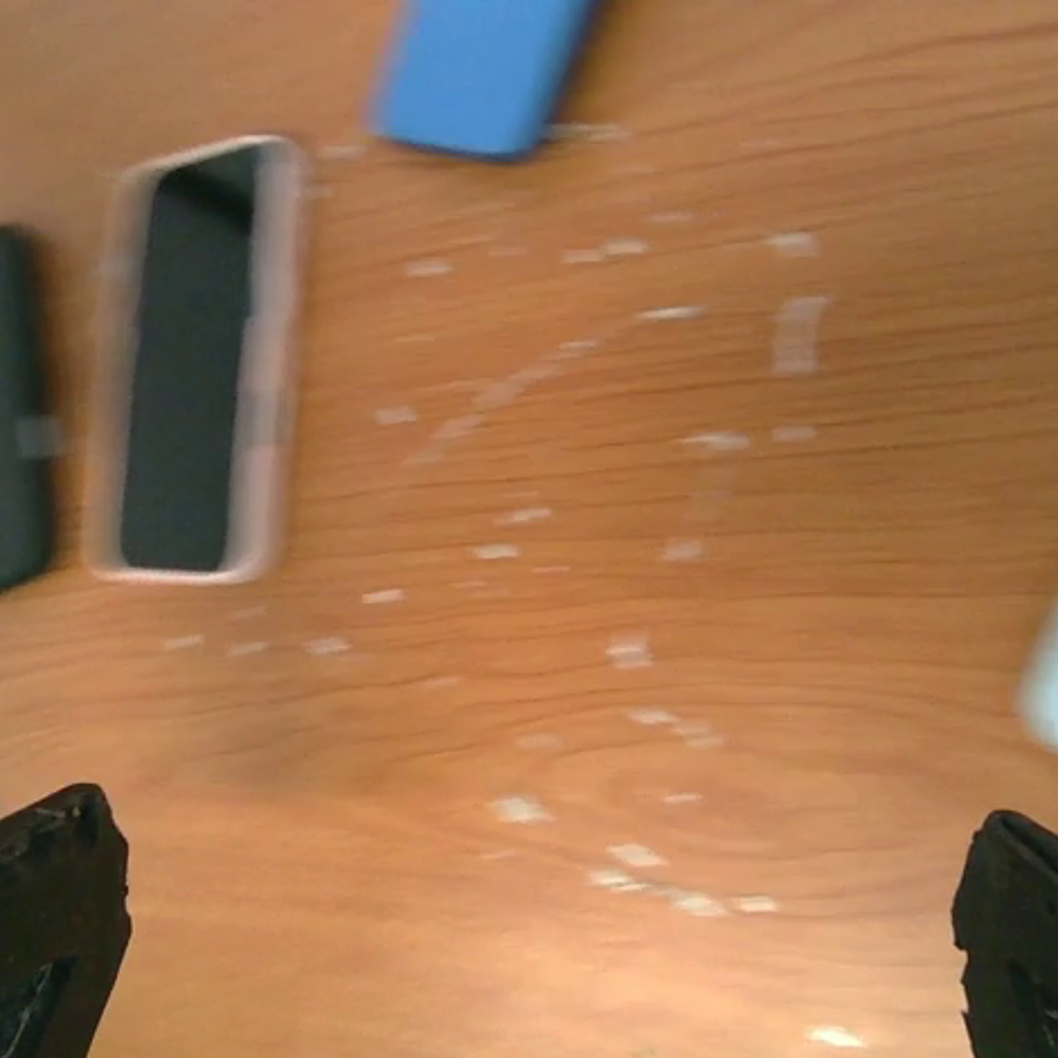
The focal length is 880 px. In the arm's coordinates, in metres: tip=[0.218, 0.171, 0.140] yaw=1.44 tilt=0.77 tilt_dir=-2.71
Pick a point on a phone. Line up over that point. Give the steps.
Phone: at (194, 361)
Going straight down, the gripper lands at: (805, 741)
Gap right in the picture: about -0.191 m
Gap up in the picture: about 0.121 m
Picture right, in the arm's axes = (cos(yaw), sin(yaw)) = (cos(1.44), sin(1.44)) = (0.130, 0.991)
Picture up, in the arm's axes = (-sin(yaw), cos(yaw)) = (-0.991, 0.130)
Move = gap right * picture right + gap up * picture up = -0.191 * (0.130, 0.991) + 0.121 * (-0.991, 0.130) = (-0.145, -0.174) m
Goal = tip + move = (0.218, 0.171) + (-0.145, -0.174) = (0.073, -0.003) m
Distance to move = sqrt((-0.145)^2 + (-0.174)^2) = 0.226 m
Already lined up (within 0.02 m)? 0.226 >= 0.02, so no
